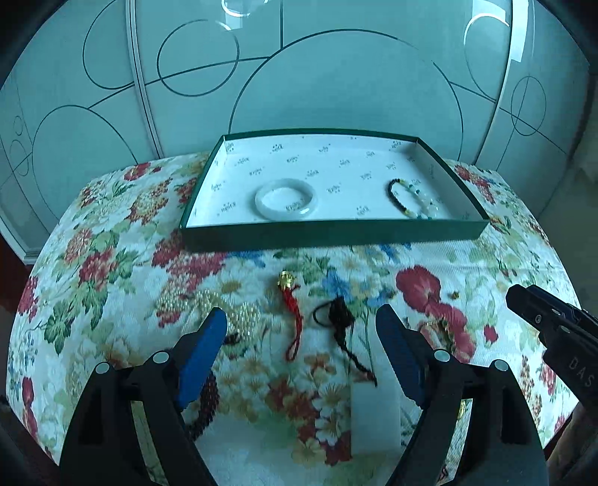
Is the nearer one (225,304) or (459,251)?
(225,304)

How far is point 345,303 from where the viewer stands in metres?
0.18

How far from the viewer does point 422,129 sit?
14.54 inches

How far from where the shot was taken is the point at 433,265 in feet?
0.67

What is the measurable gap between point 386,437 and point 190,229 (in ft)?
0.73

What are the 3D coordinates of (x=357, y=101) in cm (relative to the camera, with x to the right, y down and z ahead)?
(9.8, -26.0, 33.4)

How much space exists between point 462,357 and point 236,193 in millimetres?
295

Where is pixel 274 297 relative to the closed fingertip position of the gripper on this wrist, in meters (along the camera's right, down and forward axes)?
(-0.022, 0.004, 0.051)

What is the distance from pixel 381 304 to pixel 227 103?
1.269 feet

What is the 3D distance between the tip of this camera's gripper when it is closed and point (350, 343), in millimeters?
57

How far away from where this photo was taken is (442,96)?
0.31m

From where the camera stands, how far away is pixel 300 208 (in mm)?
249

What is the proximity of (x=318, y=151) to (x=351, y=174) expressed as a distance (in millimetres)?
76

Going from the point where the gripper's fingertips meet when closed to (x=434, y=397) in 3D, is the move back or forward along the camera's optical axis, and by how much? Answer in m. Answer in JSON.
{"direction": "back", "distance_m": 0.080}

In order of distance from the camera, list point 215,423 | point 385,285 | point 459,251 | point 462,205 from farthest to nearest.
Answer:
point 462,205 > point 459,251 > point 385,285 > point 215,423

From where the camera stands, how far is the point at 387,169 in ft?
1.02

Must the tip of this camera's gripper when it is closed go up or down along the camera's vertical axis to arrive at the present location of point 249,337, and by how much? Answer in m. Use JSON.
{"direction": "down", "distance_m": 0.030}

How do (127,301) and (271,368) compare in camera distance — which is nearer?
(271,368)

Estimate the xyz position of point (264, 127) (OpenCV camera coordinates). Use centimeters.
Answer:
(-6.6, -22.1, 36.9)

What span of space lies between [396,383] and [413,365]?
0.280ft

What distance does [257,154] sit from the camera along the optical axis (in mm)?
332

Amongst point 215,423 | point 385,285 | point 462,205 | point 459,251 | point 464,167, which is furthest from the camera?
point 464,167

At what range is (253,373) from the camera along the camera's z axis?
142 millimetres

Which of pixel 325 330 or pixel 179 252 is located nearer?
pixel 325 330

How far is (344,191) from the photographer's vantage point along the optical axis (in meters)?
0.27

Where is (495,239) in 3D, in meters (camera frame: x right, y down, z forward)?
(0.265, -0.014, 0.231)
